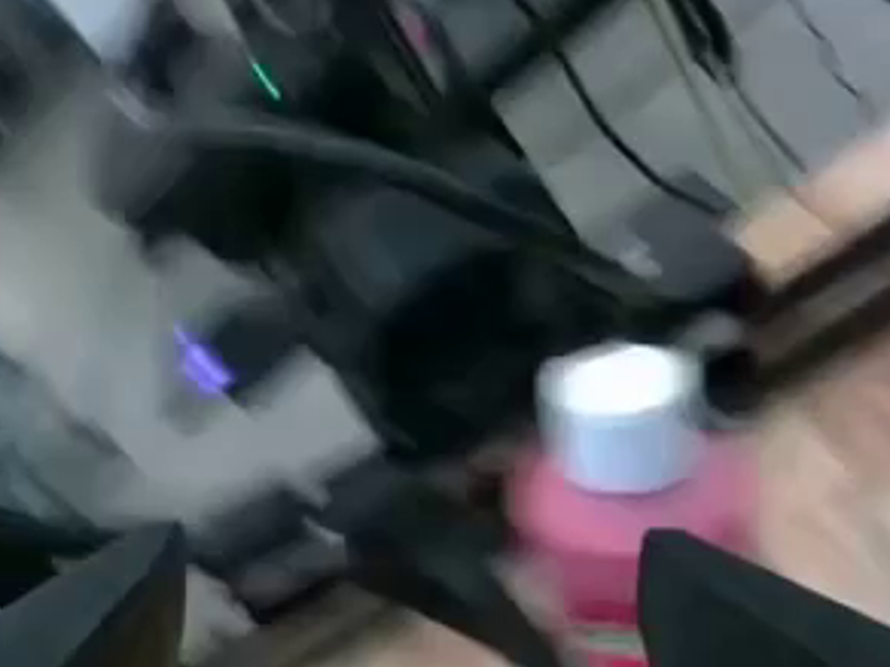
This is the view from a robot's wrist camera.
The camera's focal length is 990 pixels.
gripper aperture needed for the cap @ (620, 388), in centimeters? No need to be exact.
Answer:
3 cm
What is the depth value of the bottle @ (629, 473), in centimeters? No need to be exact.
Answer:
21 cm
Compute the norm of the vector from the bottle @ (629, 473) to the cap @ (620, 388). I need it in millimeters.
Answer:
18 mm
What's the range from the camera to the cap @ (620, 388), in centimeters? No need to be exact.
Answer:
21 cm
